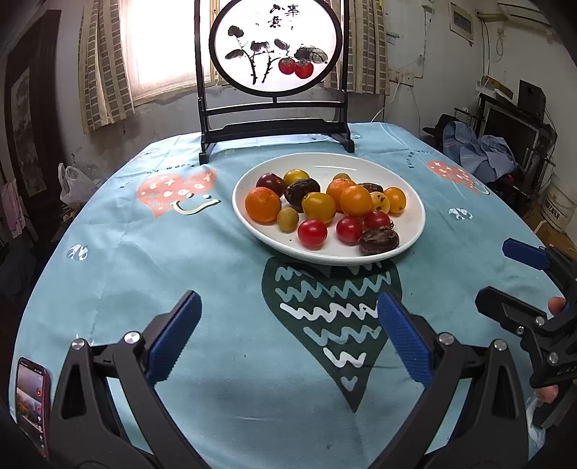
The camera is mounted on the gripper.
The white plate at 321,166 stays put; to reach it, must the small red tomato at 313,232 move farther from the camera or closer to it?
Farther
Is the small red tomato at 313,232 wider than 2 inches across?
No
